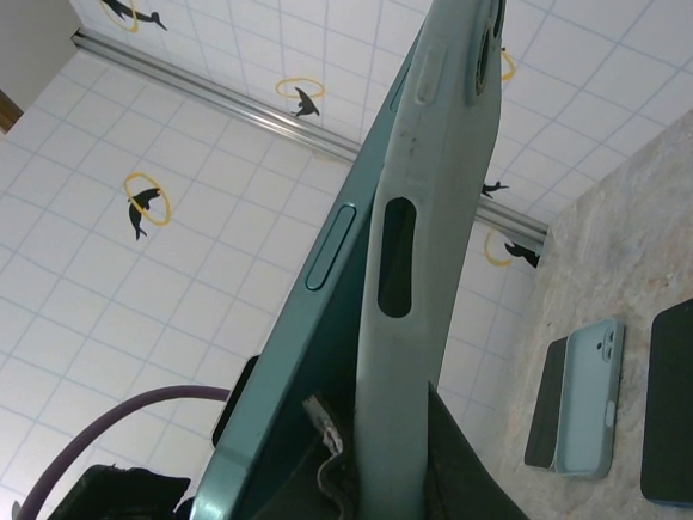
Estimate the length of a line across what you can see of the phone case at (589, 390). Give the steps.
Real size ≈ 15.3 cm
Edges: (581, 476), (596, 322)
Apparent size = √((596 − 581)² + (476 − 322)²) = 155 px
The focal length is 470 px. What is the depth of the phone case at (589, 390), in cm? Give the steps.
Depth = focal length × real size / apparent size = 470 × 15.3 / 155 = 46.4 cm
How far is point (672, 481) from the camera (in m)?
0.307
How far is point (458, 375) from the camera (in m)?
0.775
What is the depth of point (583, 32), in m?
0.496
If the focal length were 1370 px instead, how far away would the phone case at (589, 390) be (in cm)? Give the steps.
Depth = focal length × real size / apparent size = 1370 × 15.3 / 155 = 135.2 cm
